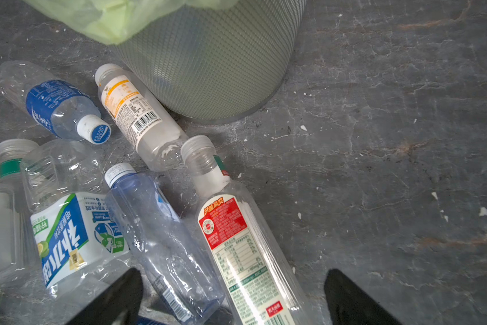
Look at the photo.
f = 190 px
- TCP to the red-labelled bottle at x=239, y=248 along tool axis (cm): 6
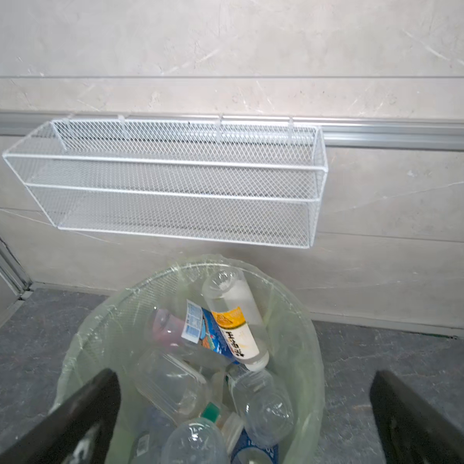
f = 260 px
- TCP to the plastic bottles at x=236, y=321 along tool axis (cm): 19
